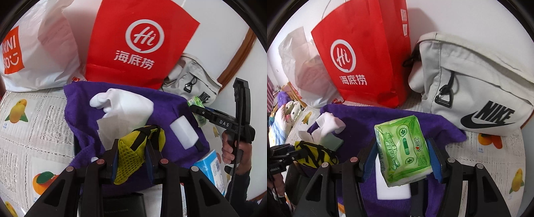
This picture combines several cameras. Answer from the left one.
### am i right that the spot at pixel 46,149 is further from camera than the purple towel seen at 167,106
(yes/no)
no

### am i right that the spot at pixel 202,133 is further from camera than the spot at pixel 129,182
(yes/no)
yes

### am i right that the spot at pixel 75,112 is further from camera than the spot at pixel 154,104
(yes/no)
no

### am i right that the spot at pixel 155,133 is further from camera than the spot at pixel 85,68
(yes/no)
no

### How far apart, point to point, are the spot at pixel 129,182 and the purple towel seen at 167,106, in centimetres? No need to be exact. Reply in plain English.
Somewhere around 24cm.

